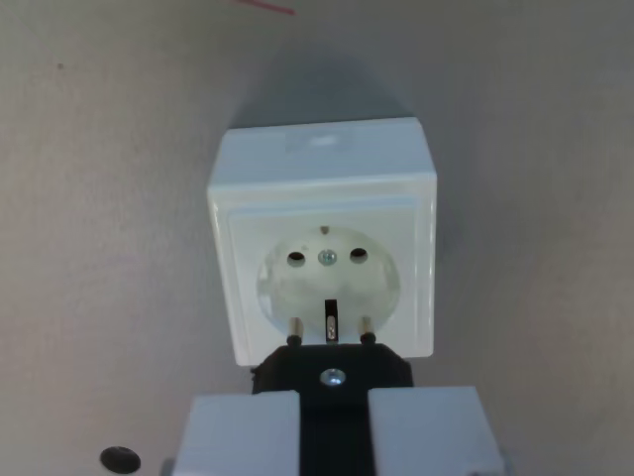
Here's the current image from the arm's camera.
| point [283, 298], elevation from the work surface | 0.041 metres |
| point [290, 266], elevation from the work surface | 0.034 metres |
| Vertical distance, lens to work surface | 0.186 metres |
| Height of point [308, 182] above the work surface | 0.047 metres |
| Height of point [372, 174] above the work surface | 0.045 metres |
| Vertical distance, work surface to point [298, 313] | 0.041 metres |
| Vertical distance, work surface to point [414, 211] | 0.047 metres |
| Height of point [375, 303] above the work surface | 0.041 metres |
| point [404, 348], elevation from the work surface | 0.048 metres |
